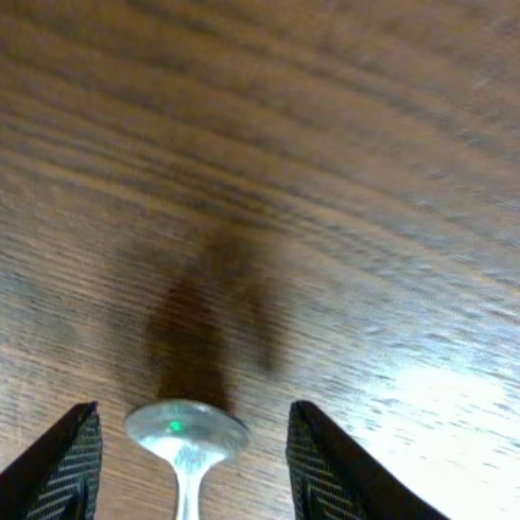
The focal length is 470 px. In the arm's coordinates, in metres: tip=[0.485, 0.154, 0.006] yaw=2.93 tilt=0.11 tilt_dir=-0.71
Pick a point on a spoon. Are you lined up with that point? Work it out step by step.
Spoon: at (185, 431)
Spot straight below the gripper: (199, 383)
Error right in the picture ≈ -0.002 m
Error up in the picture ≈ -0.008 m
Picture right, in the arm's axes = (cos(yaw), sin(yaw)) = (cos(2.93), sin(2.93)) = (-0.978, 0.210)
Picture up, in the arm's axes = (-sin(yaw), cos(yaw)) = (-0.210, -0.978)
Move = error right · picture right + error up · picture up = -0.002 · (-0.978, 0.210) + (-0.008) · (-0.210, -0.978) = (0.004, 0.007) m
Goal = tip + move = (0.485, 0.154) + (0.004, 0.007) = (0.489, 0.161) m
Length of the move = √(0.004² + 0.007²) = 0.008 m
Lined up (within 0.02 m)? 0.008 < 0.02, so yes
